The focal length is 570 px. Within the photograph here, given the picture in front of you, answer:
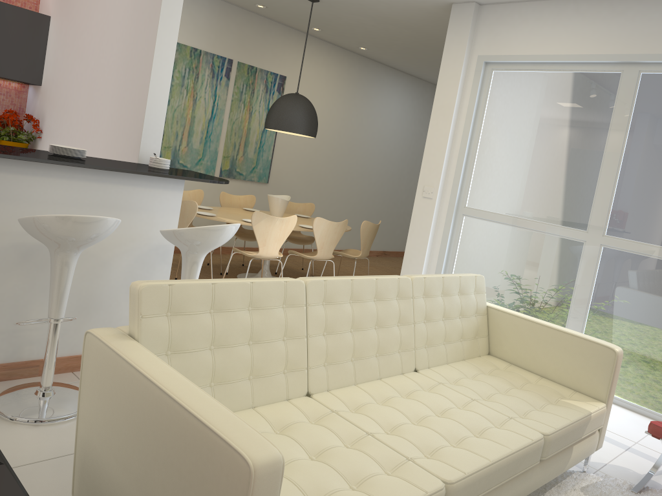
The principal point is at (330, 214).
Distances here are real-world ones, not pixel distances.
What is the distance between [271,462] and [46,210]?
2268 mm

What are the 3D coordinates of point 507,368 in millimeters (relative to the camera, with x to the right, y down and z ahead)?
(1053, 919, 3408)

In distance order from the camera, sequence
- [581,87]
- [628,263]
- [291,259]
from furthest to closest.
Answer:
1. [291,259]
2. [581,87]
3. [628,263]

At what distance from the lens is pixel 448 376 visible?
305cm

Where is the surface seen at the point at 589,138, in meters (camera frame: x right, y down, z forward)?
(2.14, -0.63, 4.73)

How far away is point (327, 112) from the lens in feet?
28.2

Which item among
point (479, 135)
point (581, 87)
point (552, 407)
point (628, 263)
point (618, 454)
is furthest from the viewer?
point (479, 135)

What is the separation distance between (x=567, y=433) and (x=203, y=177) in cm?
256

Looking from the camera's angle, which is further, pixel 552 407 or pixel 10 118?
pixel 10 118

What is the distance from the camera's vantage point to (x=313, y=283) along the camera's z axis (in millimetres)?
2548

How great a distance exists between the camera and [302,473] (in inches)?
73.0

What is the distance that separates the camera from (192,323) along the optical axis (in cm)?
209

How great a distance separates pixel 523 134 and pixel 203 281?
3.84 m

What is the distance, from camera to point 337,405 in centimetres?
243

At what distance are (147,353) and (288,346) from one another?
0.72 metres

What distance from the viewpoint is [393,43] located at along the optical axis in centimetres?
773

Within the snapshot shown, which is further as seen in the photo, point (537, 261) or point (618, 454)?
point (537, 261)

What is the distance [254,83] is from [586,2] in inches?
165

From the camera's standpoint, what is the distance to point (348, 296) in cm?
271

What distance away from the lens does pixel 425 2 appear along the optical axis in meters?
5.70

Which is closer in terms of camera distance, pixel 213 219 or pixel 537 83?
pixel 537 83

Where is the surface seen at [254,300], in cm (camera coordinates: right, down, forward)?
(-31, 35, 231)

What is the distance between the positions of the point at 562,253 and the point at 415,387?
8.55 feet
